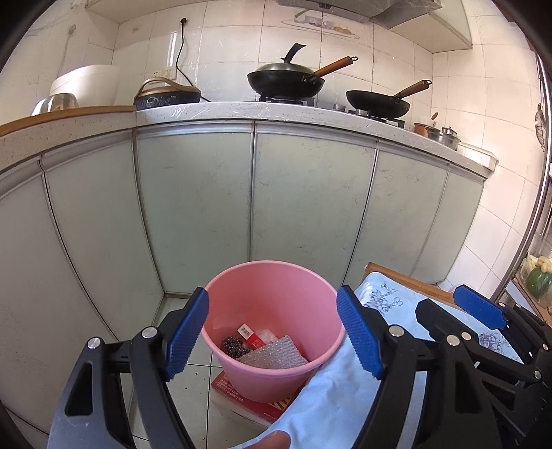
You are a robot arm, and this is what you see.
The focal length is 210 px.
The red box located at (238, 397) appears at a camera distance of 35 cm.
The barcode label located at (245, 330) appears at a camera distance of 42 cm.
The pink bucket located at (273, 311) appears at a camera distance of 44 cm.
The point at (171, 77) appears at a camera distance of 83 cm.
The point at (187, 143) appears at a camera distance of 55 cm.
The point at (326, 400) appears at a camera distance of 18 cm.
